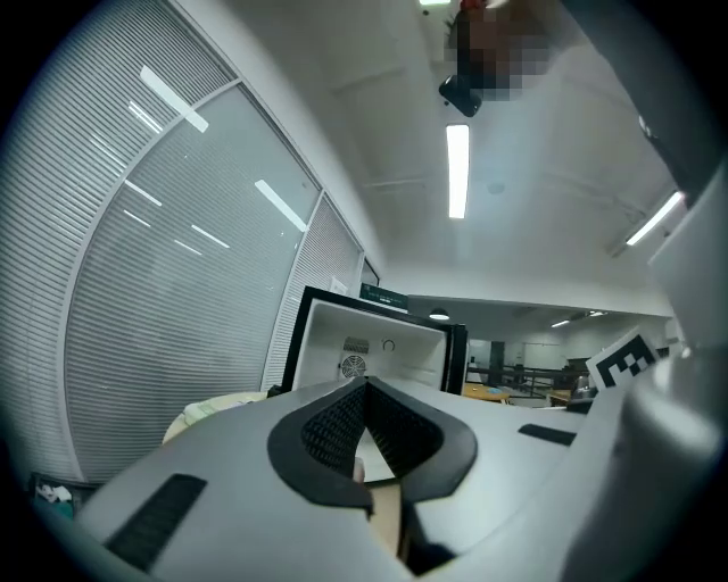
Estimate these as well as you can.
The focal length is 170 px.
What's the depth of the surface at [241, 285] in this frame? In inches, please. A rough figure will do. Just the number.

34

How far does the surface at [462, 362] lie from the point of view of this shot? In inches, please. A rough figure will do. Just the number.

16

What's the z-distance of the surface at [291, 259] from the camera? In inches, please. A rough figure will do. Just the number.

48

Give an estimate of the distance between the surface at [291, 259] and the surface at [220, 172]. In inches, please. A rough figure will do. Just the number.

29

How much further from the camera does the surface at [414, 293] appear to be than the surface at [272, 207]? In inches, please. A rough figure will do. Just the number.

75

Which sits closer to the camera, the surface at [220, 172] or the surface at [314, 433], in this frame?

surface at [314, 433]

